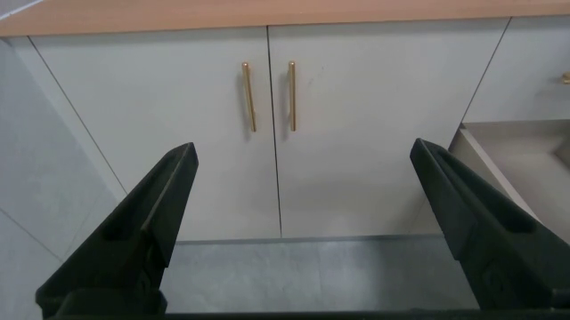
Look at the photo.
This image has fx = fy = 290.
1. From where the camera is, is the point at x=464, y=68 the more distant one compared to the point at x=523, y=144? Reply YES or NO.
NO
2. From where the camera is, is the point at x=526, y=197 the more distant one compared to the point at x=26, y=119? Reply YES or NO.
YES
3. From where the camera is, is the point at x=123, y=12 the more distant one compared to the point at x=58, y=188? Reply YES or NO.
NO
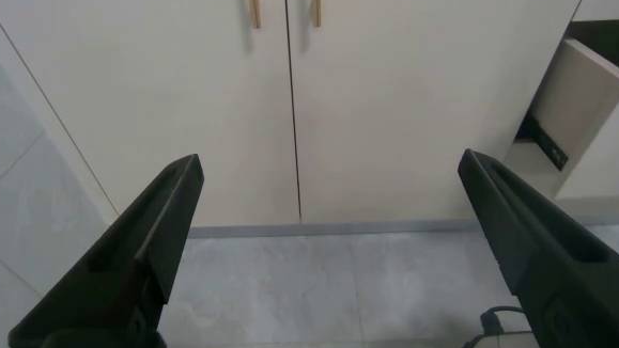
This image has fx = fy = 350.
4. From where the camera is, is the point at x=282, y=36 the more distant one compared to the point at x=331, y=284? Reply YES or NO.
NO
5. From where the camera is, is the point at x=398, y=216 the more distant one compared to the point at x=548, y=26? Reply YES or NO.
YES
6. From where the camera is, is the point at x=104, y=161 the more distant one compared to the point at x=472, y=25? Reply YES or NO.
YES
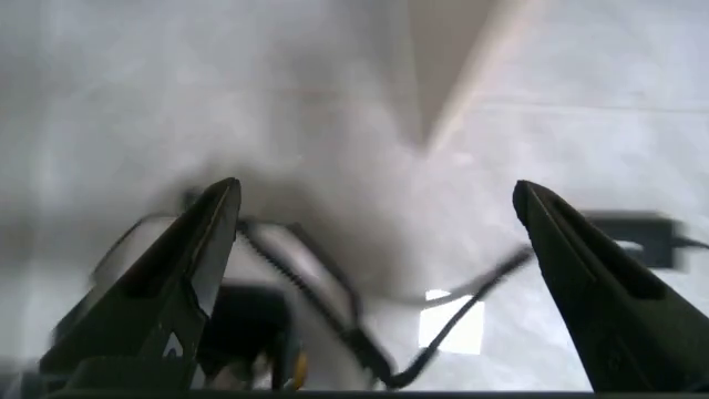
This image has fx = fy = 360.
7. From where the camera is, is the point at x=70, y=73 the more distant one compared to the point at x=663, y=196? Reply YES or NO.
YES
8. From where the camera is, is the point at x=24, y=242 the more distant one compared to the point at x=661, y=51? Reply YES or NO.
YES
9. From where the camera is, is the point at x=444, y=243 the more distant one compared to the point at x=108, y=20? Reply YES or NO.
NO
